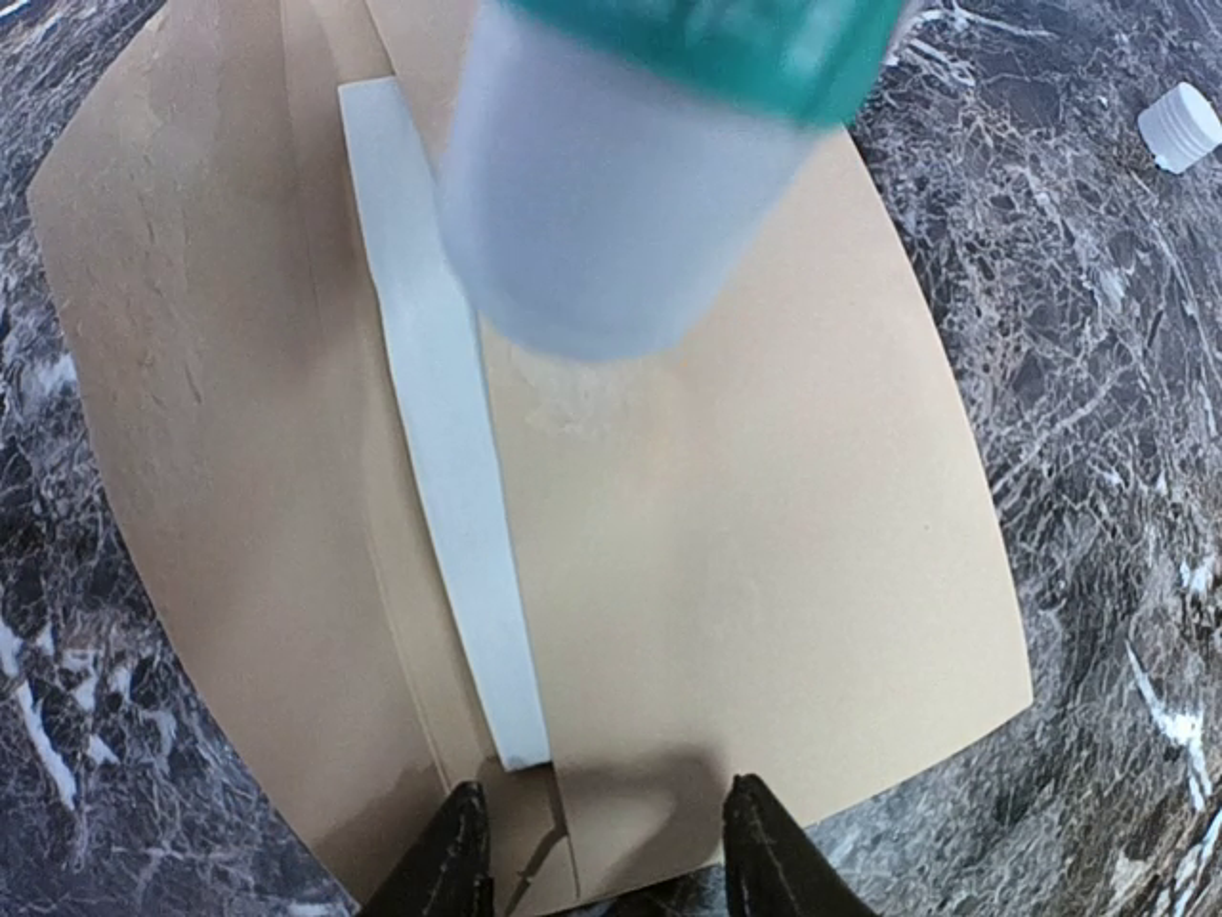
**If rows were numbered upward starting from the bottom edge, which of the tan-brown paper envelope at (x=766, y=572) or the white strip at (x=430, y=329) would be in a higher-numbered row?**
The white strip.

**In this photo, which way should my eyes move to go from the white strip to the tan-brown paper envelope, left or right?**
Right.

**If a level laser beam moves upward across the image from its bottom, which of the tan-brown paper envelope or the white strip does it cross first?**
The tan-brown paper envelope.

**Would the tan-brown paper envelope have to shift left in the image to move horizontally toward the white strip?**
Yes.

